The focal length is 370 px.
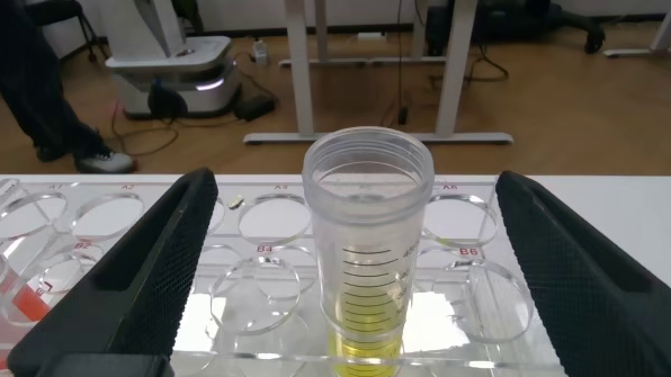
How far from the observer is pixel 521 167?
1473mm

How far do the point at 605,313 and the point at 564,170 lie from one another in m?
1.597

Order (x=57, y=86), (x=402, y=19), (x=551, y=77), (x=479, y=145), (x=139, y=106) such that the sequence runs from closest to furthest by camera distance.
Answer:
(x=57, y=86) < (x=479, y=145) < (x=139, y=106) < (x=551, y=77) < (x=402, y=19)

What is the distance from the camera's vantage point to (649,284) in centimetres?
8.2

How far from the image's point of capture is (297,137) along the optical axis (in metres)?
1.644

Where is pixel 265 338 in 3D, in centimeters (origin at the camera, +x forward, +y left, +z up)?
(17.4, 3.4, -7.2)

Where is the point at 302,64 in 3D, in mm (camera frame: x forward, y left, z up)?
(1436, 130, 483)

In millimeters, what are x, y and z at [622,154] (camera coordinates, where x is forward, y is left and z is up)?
(1511, -1179, 138)

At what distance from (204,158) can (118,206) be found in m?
1.408

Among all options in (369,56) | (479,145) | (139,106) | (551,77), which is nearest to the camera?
(479,145)

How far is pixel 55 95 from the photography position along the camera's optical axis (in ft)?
4.364

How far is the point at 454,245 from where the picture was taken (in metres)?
0.139

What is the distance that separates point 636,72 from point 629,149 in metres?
0.909

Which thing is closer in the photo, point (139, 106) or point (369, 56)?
point (139, 106)

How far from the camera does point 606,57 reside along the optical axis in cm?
230.8

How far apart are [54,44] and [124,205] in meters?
3.235

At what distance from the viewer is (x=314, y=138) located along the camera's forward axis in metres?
1.641

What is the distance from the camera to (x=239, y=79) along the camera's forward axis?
6.929 ft

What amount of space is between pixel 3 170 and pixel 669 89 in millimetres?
3287

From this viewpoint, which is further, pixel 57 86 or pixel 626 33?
pixel 626 33

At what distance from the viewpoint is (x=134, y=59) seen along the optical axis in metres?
1.783

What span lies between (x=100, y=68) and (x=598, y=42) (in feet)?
10.870

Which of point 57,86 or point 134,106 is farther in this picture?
point 134,106
